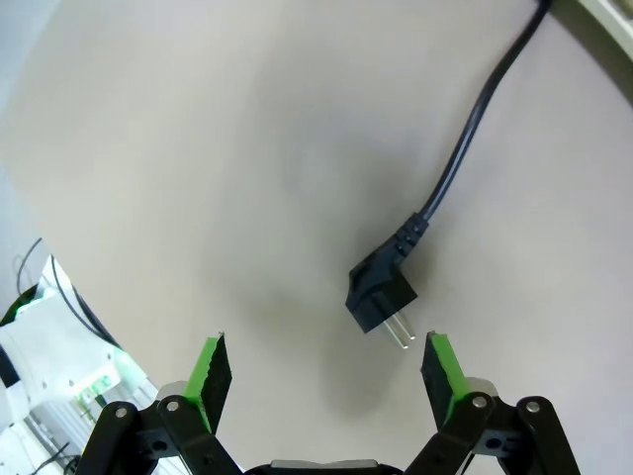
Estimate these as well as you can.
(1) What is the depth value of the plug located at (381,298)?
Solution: Somewhere near 0.182m.
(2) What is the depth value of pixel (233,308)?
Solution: Somewhere near 0.234m.
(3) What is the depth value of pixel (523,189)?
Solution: Somewhere near 0.185m.
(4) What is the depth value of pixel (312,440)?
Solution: Somewhere near 0.239m.
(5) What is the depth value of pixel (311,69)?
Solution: Somewhere near 0.199m.
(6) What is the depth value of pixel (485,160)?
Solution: Somewhere near 0.187m.
